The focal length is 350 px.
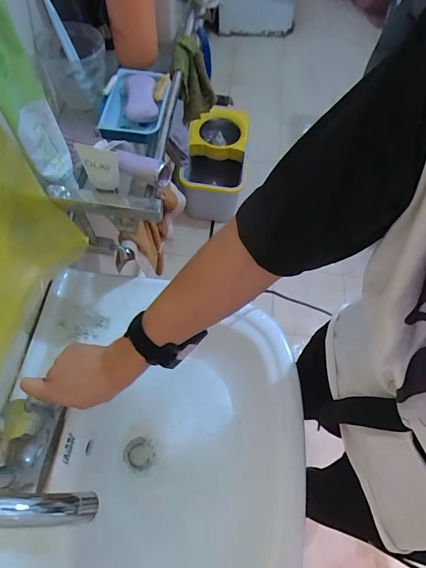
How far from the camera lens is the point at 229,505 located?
567 mm

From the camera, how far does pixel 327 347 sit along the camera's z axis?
51.5 cm

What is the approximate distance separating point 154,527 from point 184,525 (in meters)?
0.05

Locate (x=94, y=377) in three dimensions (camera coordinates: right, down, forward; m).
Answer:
(-0.137, 0.108, 0.406)

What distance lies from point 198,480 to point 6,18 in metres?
0.64

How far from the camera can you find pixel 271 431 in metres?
0.61

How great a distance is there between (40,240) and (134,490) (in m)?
0.41

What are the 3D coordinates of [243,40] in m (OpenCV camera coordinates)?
(0.208, -1.660, 2.395)

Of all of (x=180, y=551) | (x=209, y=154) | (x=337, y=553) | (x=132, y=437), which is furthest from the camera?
(x=209, y=154)

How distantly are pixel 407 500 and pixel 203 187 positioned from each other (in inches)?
48.82

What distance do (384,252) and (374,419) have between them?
184 millimetres

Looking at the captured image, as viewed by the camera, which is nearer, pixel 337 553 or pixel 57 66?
pixel 57 66

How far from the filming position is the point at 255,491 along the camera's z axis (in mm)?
576

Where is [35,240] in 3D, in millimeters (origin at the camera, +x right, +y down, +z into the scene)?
(-220, -54, 435)

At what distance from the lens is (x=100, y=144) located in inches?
17.35

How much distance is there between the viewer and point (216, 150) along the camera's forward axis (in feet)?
4.96

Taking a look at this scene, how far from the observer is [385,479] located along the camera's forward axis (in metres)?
0.38

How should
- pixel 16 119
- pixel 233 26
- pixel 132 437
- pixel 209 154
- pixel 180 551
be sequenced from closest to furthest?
pixel 16 119, pixel 180 551, pixel 132 437, pixel 209 154, pixel 233 26

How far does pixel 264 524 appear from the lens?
21.58 inches

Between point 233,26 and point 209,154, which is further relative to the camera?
point 233,26

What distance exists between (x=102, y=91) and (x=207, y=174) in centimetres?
117.2

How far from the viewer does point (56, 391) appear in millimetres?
403
